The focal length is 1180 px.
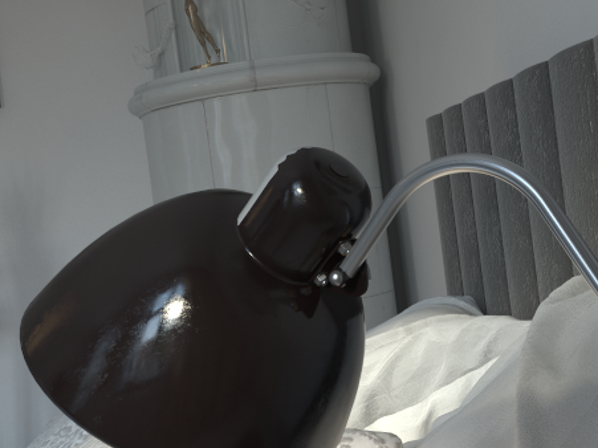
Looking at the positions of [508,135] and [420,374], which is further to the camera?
[508,135]

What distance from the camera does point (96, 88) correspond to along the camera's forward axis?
408 cm

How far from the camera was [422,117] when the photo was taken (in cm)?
320

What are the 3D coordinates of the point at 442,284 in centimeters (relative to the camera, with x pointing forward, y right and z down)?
(322, 38, 16)

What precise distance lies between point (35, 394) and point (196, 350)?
375 cm

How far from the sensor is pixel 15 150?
4.06 m

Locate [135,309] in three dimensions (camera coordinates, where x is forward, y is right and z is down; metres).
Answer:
(0.47, -0.07, 0.03)

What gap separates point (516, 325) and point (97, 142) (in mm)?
2999

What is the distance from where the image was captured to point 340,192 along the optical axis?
463 mm

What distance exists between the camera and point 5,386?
160 inches

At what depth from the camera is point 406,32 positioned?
328 centimetres

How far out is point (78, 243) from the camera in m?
4.07

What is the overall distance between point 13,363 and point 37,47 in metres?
1.12

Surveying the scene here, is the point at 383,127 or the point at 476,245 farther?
the point at 383,127

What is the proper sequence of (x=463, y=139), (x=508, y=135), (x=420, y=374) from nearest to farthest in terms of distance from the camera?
(x=420, y=374)
(x=508, y=135)
(x=463, y=139)

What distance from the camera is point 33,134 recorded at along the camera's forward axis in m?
4.06

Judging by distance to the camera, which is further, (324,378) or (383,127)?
(383,127)

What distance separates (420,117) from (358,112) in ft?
1.06

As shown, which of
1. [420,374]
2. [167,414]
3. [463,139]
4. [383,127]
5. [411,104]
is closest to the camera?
[167,414]

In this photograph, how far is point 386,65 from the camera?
146 inches

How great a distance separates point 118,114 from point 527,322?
2997 mm

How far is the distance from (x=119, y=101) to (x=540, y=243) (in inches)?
108

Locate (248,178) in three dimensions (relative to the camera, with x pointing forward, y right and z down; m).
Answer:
(3.33, -0.14, -0.13)
